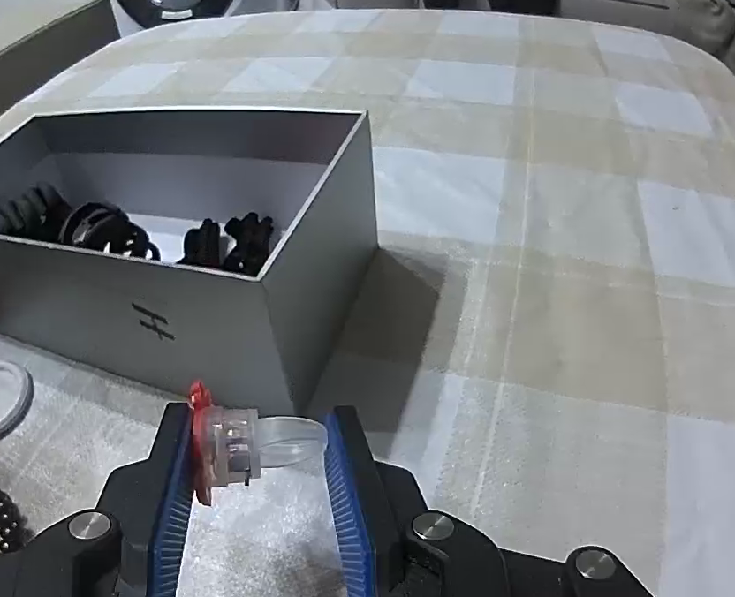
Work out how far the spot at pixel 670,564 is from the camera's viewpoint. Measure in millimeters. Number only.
129

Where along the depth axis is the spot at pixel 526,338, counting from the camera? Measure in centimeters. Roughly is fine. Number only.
20

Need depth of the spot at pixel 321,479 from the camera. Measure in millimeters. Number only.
160

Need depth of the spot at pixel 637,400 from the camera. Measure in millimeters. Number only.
172

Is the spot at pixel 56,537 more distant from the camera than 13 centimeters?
No

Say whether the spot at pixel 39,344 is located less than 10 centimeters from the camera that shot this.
No

